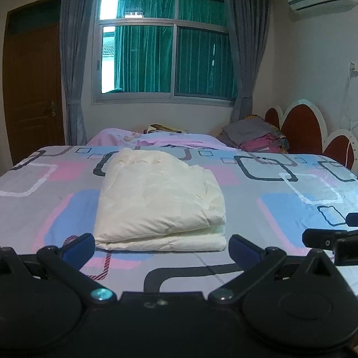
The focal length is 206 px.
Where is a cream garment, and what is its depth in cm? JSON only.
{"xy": [159, 204], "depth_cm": 39.5}
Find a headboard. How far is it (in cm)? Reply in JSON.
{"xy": [302, 130], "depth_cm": 149.9}
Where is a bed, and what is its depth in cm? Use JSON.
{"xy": [30, 198], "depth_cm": 49.1}
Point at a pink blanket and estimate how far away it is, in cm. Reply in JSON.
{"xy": [167, 139], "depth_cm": 111.0}
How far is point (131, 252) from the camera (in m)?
0.38
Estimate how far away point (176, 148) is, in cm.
91.8
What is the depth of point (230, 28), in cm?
163.7
